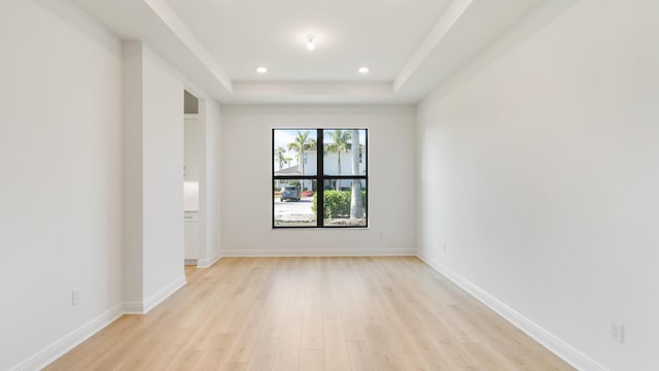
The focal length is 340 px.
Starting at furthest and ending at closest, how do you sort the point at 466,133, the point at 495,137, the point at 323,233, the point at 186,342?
1. the point at 323,233
2. the point at 466,133
3. the point at 495,137
4. the point at 186,342

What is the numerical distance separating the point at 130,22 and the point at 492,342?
12.7 ft

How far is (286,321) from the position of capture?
302cm

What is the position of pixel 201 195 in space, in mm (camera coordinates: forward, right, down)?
(5094, -1903, 145)

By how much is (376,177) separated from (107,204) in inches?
160

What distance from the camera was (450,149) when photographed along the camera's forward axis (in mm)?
4402

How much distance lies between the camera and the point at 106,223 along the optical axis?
2.96 meters

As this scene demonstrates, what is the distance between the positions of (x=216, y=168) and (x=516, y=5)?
457 cm

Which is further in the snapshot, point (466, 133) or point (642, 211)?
point (466, 133)

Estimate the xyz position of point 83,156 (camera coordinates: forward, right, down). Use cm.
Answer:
(269, -193, -23)

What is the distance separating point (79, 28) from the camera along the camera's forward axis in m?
2.65

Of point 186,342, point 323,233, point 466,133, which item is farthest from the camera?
point 323,233

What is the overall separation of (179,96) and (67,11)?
1.59 meters

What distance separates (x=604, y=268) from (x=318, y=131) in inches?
182

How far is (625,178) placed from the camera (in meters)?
1.92

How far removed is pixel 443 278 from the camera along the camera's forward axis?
441 centimetres

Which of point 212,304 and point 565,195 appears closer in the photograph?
point 565,195

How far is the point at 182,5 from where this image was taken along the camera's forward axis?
9.89 feet

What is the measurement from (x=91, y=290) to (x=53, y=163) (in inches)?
41.8

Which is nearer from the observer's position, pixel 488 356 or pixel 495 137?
pixel 488 356

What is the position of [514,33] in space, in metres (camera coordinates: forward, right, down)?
(2.95, 1.59, -1.31)

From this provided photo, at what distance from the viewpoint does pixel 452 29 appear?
3074 millimetres

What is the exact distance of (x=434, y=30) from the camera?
3.46 m
